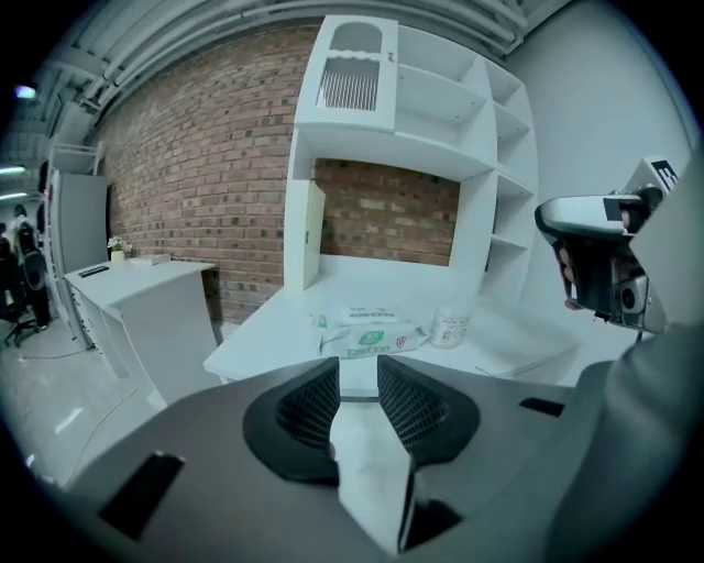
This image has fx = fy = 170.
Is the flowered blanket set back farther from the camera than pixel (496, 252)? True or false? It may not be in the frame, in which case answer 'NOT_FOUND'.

NOT_FOUND

What is the distance between the wipes pack @ (369, 330) and pixel (294, 263), measured point to point? It may not be in the frame, in which case answer 'NOT_FOUND'.

33 cm

small white tub visible? True or false?

True

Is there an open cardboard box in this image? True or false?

False

